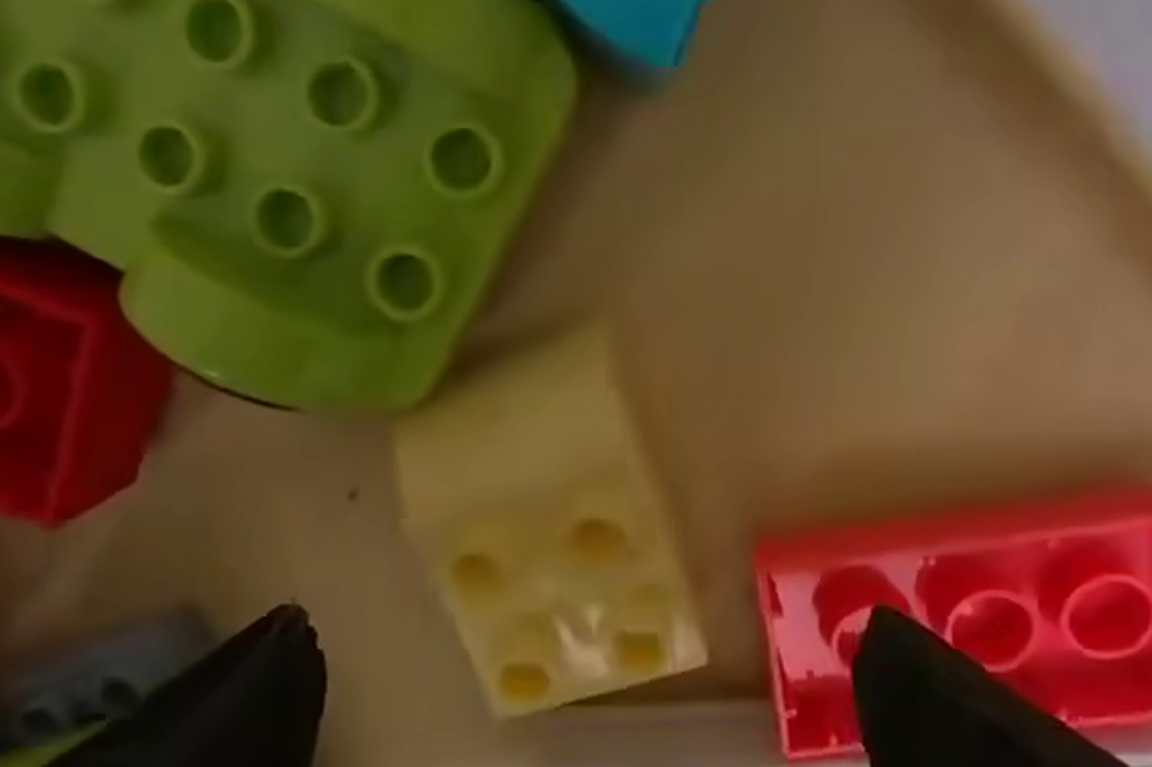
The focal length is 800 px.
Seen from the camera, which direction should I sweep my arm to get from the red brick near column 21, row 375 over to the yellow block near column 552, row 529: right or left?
Right

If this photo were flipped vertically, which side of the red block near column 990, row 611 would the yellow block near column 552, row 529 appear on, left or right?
Left

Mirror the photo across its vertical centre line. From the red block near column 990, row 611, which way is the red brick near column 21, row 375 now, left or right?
Right

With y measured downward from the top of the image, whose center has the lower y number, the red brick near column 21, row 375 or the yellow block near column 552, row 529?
The red brick

